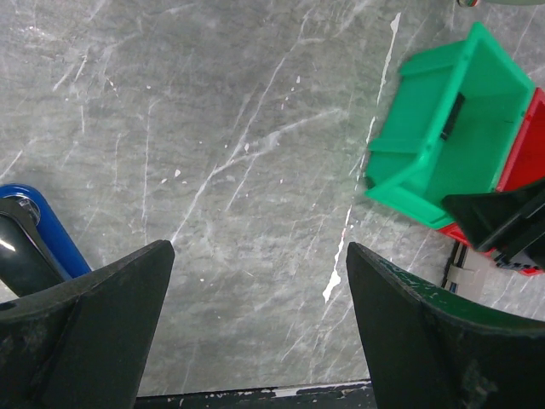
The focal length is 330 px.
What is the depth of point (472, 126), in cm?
39.0
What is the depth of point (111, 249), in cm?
27.4
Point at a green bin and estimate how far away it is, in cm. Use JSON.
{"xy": [444, 144], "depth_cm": 41.5}
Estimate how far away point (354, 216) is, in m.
0.378
